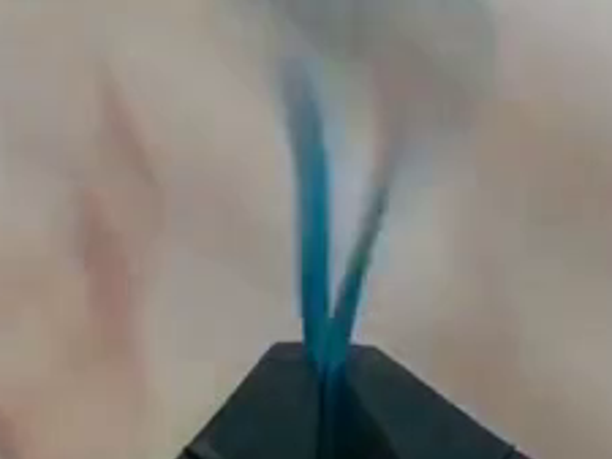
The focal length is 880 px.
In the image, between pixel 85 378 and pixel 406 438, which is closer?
pixel 406 438

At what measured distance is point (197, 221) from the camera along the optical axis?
0.21 metres

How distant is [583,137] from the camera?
199 millimetres

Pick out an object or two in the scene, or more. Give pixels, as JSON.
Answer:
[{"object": "blue band", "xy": [319, 270]}]

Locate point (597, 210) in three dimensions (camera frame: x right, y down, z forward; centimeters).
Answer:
(6.3, -0.4, 19.6)

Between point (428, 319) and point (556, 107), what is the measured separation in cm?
5.5

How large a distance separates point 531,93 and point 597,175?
0.02 m

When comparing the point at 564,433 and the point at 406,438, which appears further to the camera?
the point at 564,433

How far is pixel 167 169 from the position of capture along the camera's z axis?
0.716 feet

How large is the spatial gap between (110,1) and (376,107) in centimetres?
7.6

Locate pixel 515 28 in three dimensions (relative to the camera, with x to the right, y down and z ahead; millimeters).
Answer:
(47, -46, 206)

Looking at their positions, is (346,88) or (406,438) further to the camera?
(346,88)

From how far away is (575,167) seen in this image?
0.652ft

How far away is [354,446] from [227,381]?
4.69 inches

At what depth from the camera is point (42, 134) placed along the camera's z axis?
227 millimetres

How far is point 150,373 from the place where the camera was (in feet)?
0.69

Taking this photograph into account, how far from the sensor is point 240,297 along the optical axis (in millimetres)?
209

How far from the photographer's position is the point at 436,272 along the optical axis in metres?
0.20
